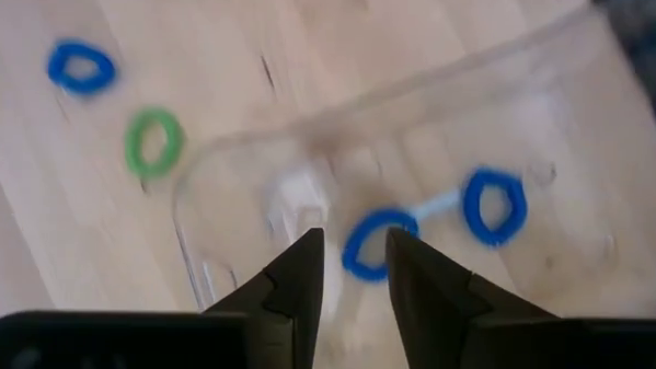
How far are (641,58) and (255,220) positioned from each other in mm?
298

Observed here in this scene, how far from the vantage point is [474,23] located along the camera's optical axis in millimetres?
261

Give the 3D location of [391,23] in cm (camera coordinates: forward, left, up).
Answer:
(26.5, -4.7, 12.0)

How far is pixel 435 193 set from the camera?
0.845 ft

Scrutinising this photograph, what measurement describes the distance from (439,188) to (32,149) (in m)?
0.33

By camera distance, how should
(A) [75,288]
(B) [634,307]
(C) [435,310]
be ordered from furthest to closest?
(A) [75,288], (B) [634,307], (C) [435,310]

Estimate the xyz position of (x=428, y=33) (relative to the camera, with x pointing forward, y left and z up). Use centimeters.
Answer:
(26.3, -7.4, 11.2)

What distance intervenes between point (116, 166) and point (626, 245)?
15.03 inches

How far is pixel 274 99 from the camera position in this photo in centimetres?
27.1

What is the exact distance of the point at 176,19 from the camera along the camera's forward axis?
0.28m

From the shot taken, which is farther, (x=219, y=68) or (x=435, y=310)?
(x=219, y=68)

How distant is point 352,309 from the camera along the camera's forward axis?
0.26 m

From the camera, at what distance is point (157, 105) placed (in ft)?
0.91

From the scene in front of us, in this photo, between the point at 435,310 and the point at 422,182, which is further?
the point at 422,182

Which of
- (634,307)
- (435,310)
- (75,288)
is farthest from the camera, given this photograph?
(75,288)

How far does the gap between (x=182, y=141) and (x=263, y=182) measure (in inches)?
2.85

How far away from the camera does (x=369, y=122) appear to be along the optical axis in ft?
0.87

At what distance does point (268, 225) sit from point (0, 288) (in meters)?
0.23

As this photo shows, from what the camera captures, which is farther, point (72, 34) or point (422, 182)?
point (72, 34)

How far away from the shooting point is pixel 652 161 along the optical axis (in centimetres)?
24.7

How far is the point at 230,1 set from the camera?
0.28m

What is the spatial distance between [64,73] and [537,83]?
1.206 ft

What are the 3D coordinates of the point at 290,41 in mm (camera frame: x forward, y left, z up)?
(271, 29, 110)
